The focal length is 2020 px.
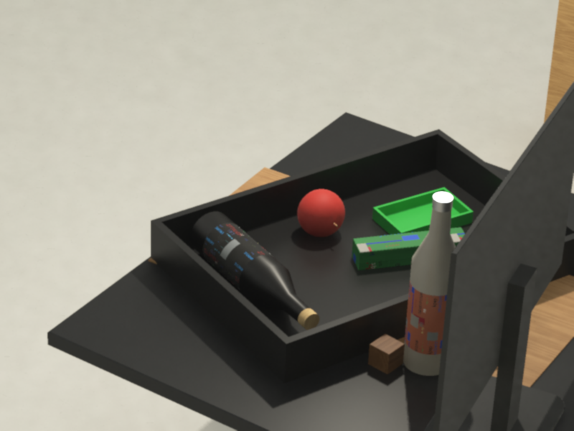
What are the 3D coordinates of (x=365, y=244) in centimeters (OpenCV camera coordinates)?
(13.1, 4.8, 335.1)

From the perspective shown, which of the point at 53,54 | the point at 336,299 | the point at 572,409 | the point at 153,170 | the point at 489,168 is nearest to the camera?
the point at 572,409

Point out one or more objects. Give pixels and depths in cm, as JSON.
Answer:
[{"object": "block", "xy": [386, 353], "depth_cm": 309.9}, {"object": "bottle", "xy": [249, 266], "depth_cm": 322.6}]

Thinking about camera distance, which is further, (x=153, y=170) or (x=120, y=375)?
(x=153, y=170)

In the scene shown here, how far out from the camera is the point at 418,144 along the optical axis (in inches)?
141.10

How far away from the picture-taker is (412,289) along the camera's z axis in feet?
10.018

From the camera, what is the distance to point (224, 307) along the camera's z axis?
318.3cm

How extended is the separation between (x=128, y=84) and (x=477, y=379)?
2.510 m

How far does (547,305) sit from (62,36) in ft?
7.910

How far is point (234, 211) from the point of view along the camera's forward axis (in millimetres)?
3404

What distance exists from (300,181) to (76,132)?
5.250 feet

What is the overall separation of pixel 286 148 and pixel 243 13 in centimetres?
73.0

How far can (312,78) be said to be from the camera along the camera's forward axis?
5.240m

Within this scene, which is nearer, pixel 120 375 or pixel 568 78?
pixel 120 375

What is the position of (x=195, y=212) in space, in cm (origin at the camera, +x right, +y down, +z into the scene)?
(-15.2, -0.5, 335.2)

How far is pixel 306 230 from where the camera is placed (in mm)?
3406

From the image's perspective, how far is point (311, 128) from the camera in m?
5.023

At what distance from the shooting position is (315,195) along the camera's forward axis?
11.140 feet
